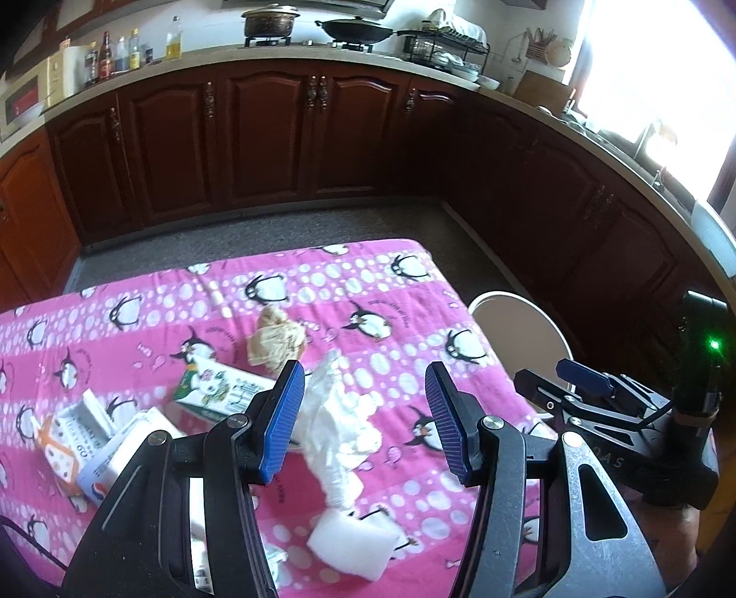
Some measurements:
- Does the crumpled tan paper ball exceed the width that fits between gripper fingers opened to 0.08 m? (yes/no)
- No.
- Tell me which way the green-printed carton at pixel (216, 391) should move sideways to be centred in the frame.
- Right.
- From the crumpled tan paper ball at pixel (276, 343) to the pink penguin cloth at pixel (368, 285): what is the 3D move in camera-relative left/right, up/down and forward/back? I need it in m.
- Right: 0.083 m, up: 0.057 m, forward: 0.116 m.
- Up or down in the image: which way must the green-printed carton at pixel (216, 391) move to reach the pink penguin cloth at pixel (368, 285)?
- Up.
- Picture-wise, does getting the pink penguin cloth at pixel (368, 285) to the crumpled white tissue require moving it down or up?
- Down.
- Which way, left or right, should the green-printed carton at pixel (216, 391) be dragged across the image to reach the crumpled white tissue?
- Right.
- Seen from the camera, does the pink penguin cloth at pixel (368, 285) have to move closer or farther to get over to the green-printed carton at pixel (216, 391)?
- Closer.
